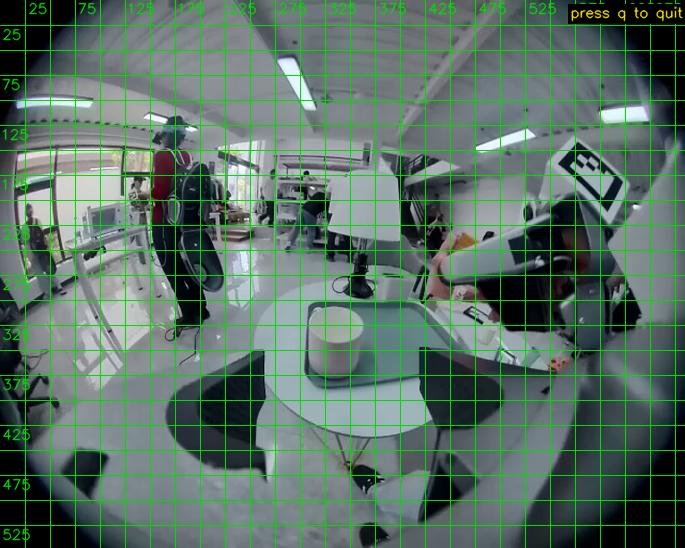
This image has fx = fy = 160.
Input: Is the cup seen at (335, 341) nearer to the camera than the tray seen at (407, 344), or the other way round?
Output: the cup
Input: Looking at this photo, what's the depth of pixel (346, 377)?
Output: 9.3 inches
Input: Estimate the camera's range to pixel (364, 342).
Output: 12.6 inches
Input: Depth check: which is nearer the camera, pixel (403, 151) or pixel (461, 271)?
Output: pixel (461, 271)
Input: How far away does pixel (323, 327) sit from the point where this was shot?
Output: 8.7 inches
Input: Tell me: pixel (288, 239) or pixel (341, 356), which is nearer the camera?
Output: pixel (341, 356)
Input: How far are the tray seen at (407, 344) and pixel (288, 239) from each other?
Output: 122.7 inches
